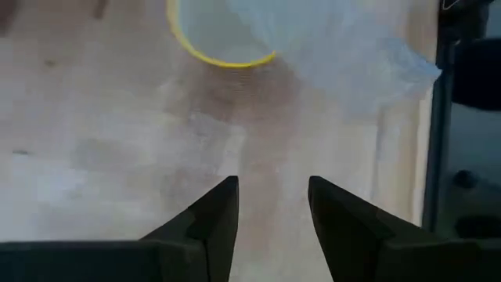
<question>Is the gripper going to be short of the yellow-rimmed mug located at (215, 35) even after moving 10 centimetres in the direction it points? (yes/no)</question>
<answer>yes</answer>
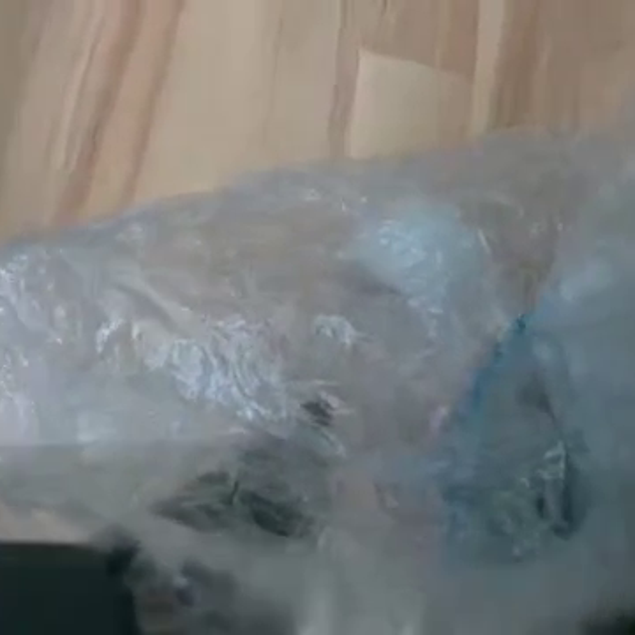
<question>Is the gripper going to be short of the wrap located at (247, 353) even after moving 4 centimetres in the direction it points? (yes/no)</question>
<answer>yes</answer>
